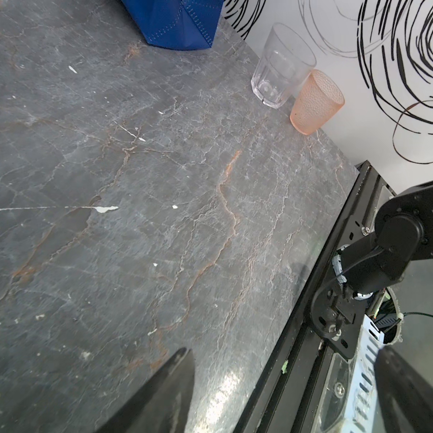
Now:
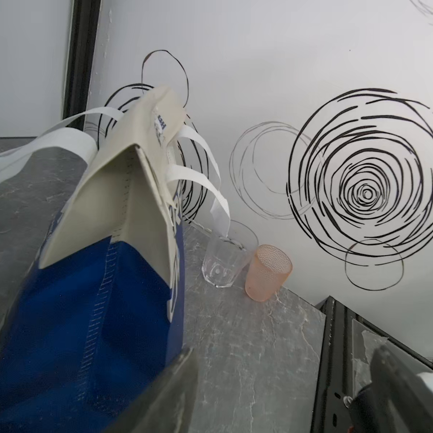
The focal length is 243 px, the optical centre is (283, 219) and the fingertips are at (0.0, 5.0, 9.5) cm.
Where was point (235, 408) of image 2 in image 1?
[271, 193]
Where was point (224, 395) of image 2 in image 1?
[263, 180]
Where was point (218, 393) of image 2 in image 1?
[258, 177]
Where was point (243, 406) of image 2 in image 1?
[277, 195]
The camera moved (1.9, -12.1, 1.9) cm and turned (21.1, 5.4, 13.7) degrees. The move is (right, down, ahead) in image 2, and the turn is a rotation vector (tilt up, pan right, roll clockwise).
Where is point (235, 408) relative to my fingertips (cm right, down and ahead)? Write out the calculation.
Same point in image 1: (271, 193)
Lens distortion: small, but non-square pixels can throw off triangulation
Depth: about 29.4 cm
Right of the camera: about -5.8 cm
Down from the camera: about 21.5 cm
From the fingertips = (right, down, depth) - fingertips = (-5.8, 21.5, 29.4) - (0.0, 5.0, 9.5) = (-5.8, 16.5, 19.9) cm
Between the fingers? no
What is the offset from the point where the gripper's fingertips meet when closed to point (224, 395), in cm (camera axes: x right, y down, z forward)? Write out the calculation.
Same point in image 1: (263, 180)
Lens distortion: small, but non-square pixels can throw off triangulation
Depth: about 30.0 cm
Right of the camera: about -7.2 cm
Down from the camera: about 20.3 cm
From the fingertips = (right, down, depth) - fingertips = (-7.2, 20.3, 30.0) - (0.0, 5.0, 9.5) = (-7.2, 15.3, 20.5) cm
Between the fingers? no
